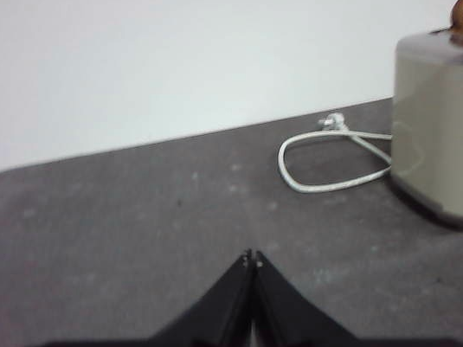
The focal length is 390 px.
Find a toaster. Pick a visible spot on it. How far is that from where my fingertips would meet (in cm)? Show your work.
Where the fingertips would meet: pixel (251, 264), depth ≈ 13.3 cm
Toaster: pixel (458, 85), depth ≈ 34.1 cm
Ahead = object depth - fingertip depth = 34.1 - 13.3 = 20.8 cm
Right of the fingertips ≈ 17.8 cm
Down from the fingertips ≈ -11.3 cm
Straight-line distance = √(ahead² + right² + down²) = √(20.8² + 17.8² + (-11.3)²) = 29.6 cm
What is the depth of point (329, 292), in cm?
34.9
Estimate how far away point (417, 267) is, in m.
0.36
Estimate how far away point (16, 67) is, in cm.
67.2
